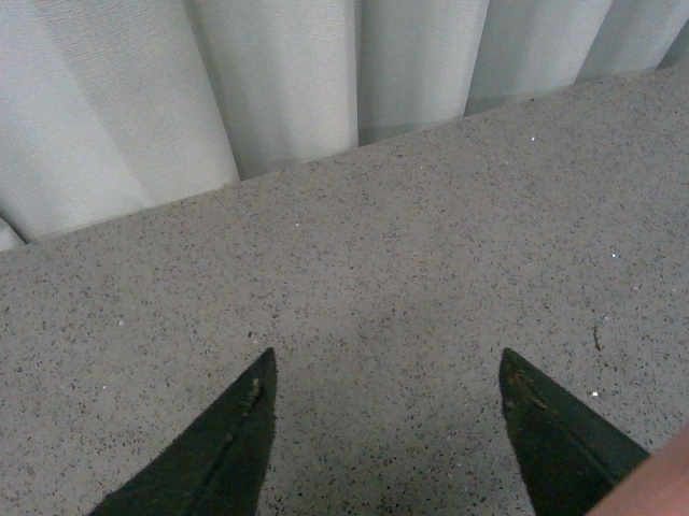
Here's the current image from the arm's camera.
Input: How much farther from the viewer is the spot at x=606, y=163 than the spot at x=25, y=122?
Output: approximately 8.4 cm
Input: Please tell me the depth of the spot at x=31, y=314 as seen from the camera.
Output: approximately 28.1 cm
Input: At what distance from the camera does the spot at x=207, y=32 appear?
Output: approximately 29.3 cm
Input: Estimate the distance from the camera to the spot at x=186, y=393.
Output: approximately 24.9 cm
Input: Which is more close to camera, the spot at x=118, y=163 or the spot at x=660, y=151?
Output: the spot at x=118, y=163
